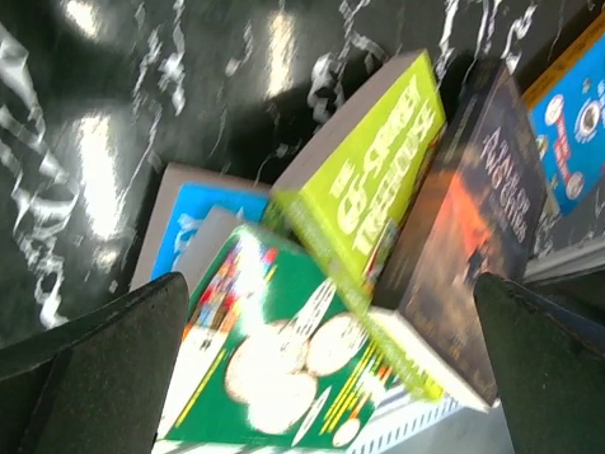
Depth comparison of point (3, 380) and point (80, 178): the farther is point (80, 178).
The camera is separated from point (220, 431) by two hundred ninety-seven millimetres.
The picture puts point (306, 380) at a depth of three hundred twenty millimetres.
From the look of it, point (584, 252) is five hundred seventy-six millimetres from the camera.
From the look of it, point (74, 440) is eighty-nine millimetres from the camera.
